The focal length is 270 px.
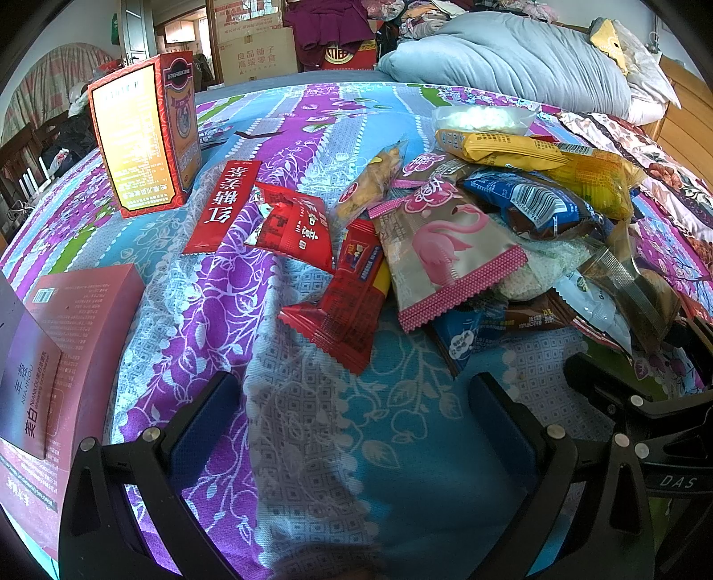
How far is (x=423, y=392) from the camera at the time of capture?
0.104 meters

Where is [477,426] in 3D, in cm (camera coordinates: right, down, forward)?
(4.9, 5.2, 9.4)

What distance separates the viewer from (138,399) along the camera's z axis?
3.26 inches

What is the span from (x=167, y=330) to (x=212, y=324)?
0.028m

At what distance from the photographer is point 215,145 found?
0.268 meters

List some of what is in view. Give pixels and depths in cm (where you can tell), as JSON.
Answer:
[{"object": "red packet", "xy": [343, 308], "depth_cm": 10.6}, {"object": "pink box", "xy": [76, 339]}, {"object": "long red sachet", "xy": [225, 208], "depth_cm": 16.6}, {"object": "patterned bedspread", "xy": [312, 469], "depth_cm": 7.8}, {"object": "upright red box", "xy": [143, 134]}, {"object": "grey pillow", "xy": [513, 58]}]

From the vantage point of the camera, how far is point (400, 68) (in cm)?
58.0

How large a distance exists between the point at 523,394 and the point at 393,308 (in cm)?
7.4

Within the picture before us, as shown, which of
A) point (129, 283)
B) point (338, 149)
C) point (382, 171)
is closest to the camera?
point (129, 283)

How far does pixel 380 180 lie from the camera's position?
0.529ft

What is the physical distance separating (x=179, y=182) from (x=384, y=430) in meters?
0.236

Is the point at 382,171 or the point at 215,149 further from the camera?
the point at 215,149

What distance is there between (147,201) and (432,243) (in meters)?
0.238

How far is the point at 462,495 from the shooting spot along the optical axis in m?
0.073

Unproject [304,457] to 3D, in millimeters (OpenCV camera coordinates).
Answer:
(-17, 54, 80)

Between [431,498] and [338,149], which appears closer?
[431,498]

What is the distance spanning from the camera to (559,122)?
465mm

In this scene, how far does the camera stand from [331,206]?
6.80 inches
